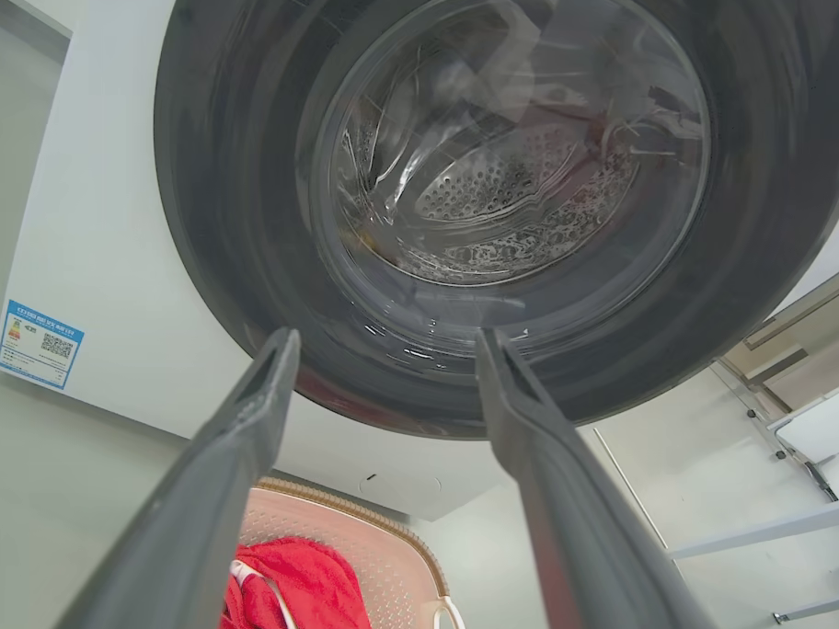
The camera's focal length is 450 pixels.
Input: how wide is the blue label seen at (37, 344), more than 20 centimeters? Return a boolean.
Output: false
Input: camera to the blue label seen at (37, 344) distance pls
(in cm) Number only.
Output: 49.2
